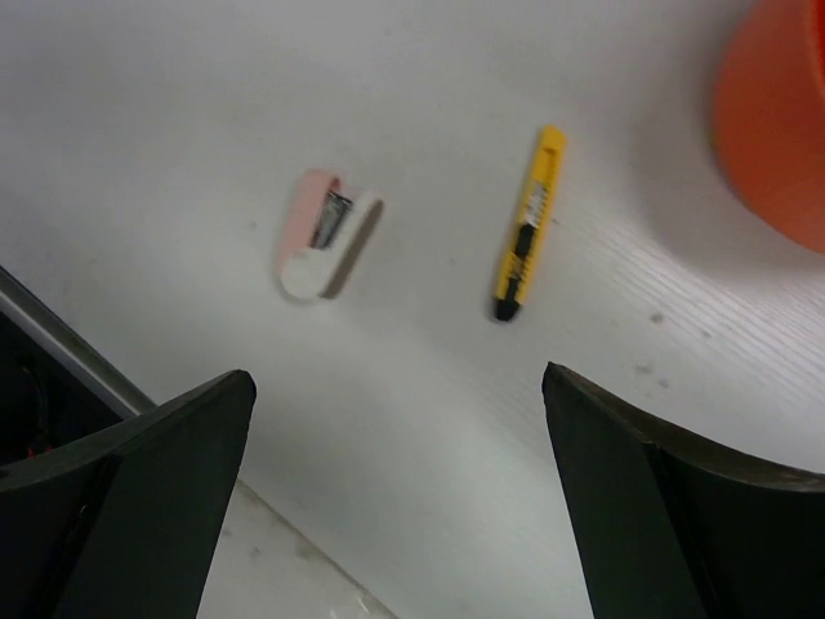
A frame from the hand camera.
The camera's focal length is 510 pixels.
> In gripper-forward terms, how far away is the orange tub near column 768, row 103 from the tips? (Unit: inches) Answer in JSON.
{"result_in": 3.8}
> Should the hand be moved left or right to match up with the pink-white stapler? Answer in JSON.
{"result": "left"}
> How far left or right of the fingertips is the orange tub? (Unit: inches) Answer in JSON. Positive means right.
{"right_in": 5.4}
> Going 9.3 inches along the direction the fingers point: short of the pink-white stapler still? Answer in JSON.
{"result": false}
